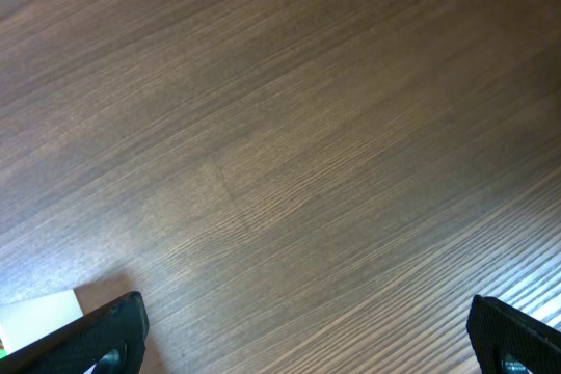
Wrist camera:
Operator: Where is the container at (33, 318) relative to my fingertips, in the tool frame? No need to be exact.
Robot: 25 cm to the left, then 16 cm down, then 15 cm forward.
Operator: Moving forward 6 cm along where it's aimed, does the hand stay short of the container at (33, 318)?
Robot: Yes
